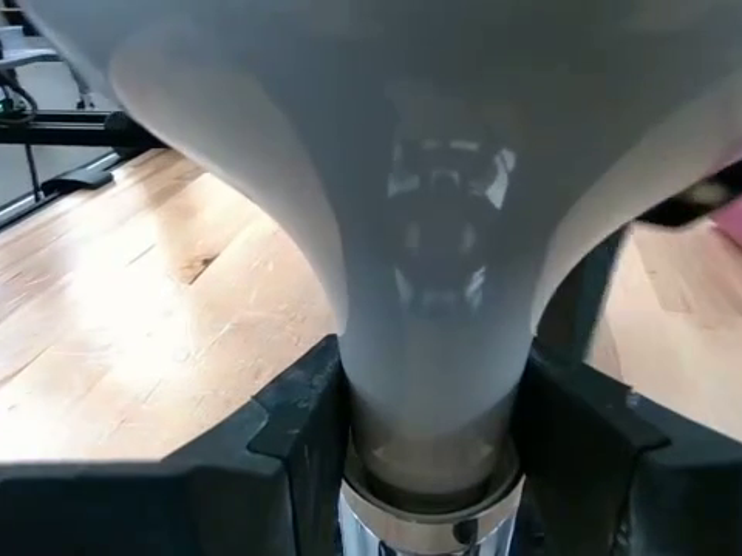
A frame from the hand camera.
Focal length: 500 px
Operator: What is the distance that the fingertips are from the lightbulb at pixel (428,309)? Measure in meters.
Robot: It's 0.043 meters.
